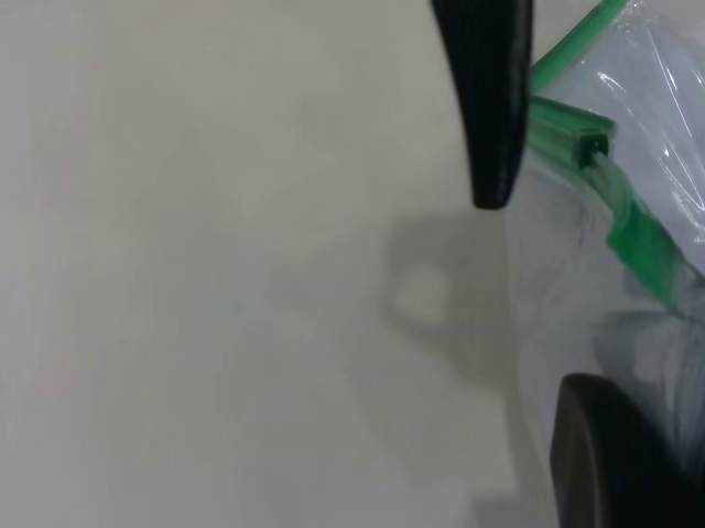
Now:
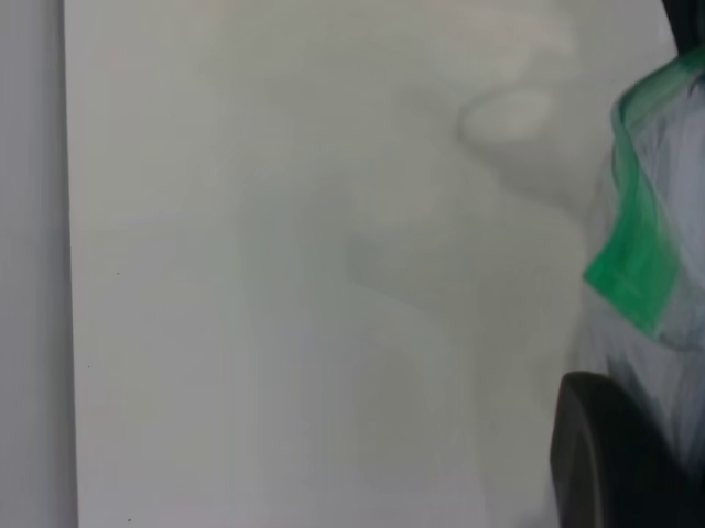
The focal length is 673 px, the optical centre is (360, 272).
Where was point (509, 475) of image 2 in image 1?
out of view
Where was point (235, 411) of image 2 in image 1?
out of view
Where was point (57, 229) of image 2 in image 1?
out of view
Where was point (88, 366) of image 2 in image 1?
out of view
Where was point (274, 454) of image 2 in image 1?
out of view
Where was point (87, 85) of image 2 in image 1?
out of view
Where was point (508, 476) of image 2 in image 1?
out of view
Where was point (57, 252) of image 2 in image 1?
out of view
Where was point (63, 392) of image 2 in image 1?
out of view
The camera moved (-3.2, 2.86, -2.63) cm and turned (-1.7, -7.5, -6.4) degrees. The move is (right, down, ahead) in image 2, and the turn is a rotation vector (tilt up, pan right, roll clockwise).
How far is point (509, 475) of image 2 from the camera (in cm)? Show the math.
Same point in image 1: out of view, so can't triangulate
Depth ≈ 28.4 cm
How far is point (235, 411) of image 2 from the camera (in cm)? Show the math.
Same point in image 1: out of view, so can't triangulate
Depth ≈ 32.9 cm
